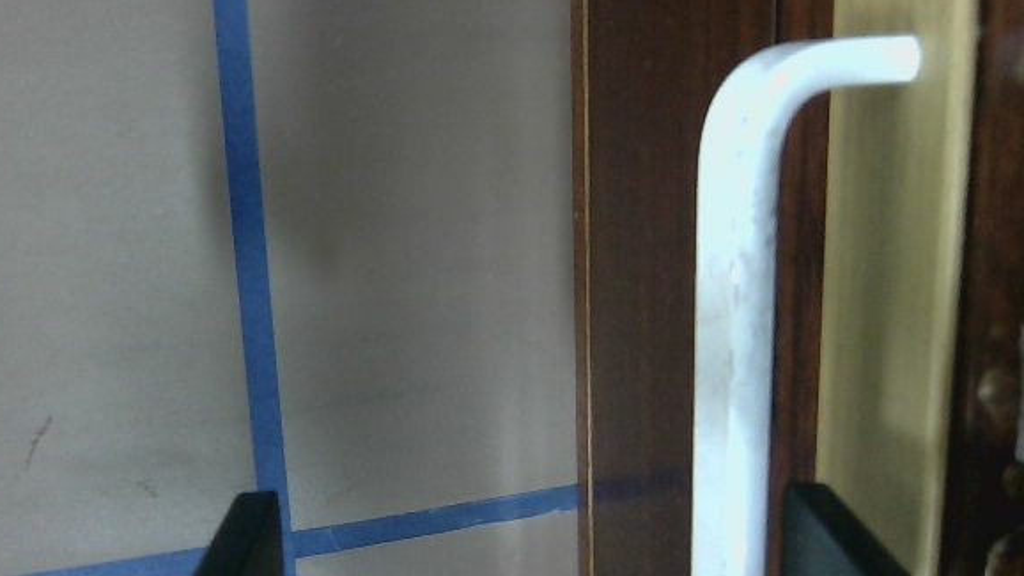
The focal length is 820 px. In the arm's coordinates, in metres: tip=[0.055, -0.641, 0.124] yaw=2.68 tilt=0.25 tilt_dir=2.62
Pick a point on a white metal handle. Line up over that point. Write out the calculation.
White metal handle: at (753, 105)
Going straight down, the gripper lands at: (409, 333)
Gap right in the image ~ 0.027 m
Gap up in the image ~ 0.076 m
Image right, in the arm's axes = (cos(yaw), sin(yaw)) = (cos(2.68), sin(2.68)) = (-0.895, 0.445)
Image up, in the arm's axes = (-sin(yaw), cos(yaw)) = (-0.445, -0.895)
Move = gap right * image right + gap up * image up = 0.027 * (-0.895, 0.445) + 0.076 * (-0.445, -0.895) = (-0.058, -0.056) m
Goal = tip + move = (0.055, -0.641) + (-0.058, -0.056) = (-0.003, -0.697) m
Length of the move = sqrt((-0.058)**2 + (-0.056)**2) = 0.081 m
Already lined up (within 0.02 m)? 0.081 >= 0.02, so no
